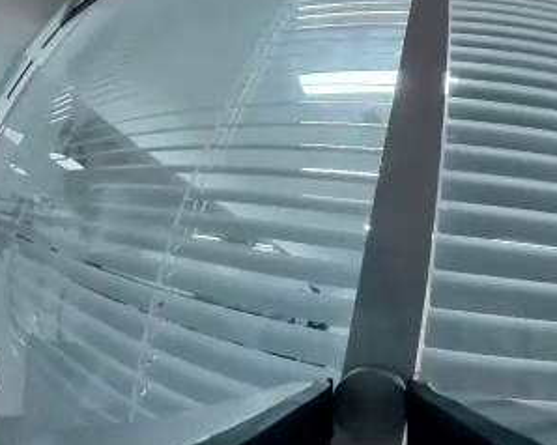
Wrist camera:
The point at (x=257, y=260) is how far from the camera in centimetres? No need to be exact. Approximately 19 centimeters.
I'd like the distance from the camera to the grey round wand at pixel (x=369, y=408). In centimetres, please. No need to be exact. Approximately 10 centimeters.
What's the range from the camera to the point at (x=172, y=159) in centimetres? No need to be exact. Approximately 27 centimeters.
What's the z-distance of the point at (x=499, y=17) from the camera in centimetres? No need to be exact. Approximately 18 centimeters.
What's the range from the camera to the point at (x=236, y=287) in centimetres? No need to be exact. Approximately 19 centimeters.
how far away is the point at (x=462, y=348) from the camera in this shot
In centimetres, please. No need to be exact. Approximately 11 centimeters.
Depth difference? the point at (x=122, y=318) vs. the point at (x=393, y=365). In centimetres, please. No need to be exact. Approximately 12 centimeters.
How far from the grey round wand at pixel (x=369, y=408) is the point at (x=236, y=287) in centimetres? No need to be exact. Approximately 12 centimeters.
